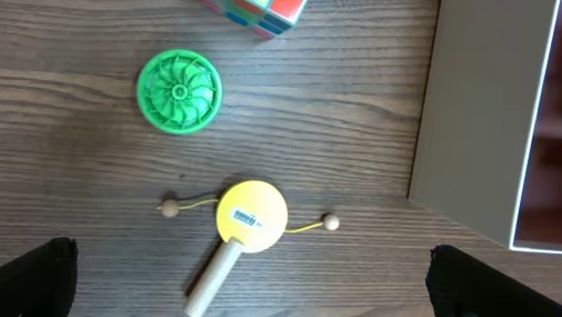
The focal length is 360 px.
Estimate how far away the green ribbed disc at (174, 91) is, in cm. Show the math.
True span ≈ 5.1 cm
Edges: (136, 91), (222, 91)
Span in pixels = 222 − 136 = 86 px
Depth = focal length × true span / span in pixels = 360 × 5.1 / 86 = 21.3 cm
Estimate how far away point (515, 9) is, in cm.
20.1
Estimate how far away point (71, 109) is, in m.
0.23
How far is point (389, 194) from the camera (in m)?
0.28
